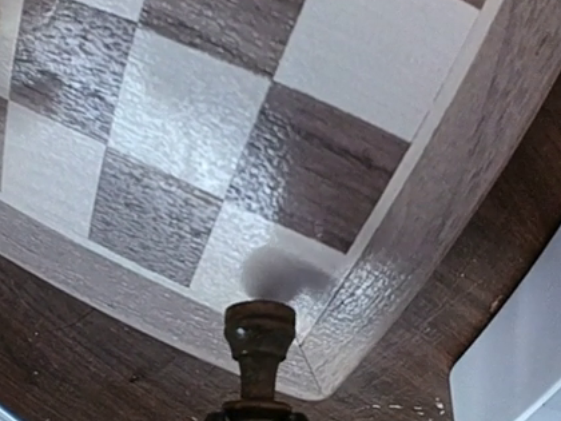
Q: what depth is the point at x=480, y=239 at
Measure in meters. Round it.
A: approx. 0.12 m
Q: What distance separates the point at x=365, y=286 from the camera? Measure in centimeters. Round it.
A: approx. 11 cm
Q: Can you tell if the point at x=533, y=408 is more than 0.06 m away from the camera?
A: yes
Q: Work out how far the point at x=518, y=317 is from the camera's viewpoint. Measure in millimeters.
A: approx. 121 mm
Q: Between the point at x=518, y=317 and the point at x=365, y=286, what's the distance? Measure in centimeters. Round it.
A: approx. 5 cm
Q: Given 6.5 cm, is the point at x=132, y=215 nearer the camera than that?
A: no
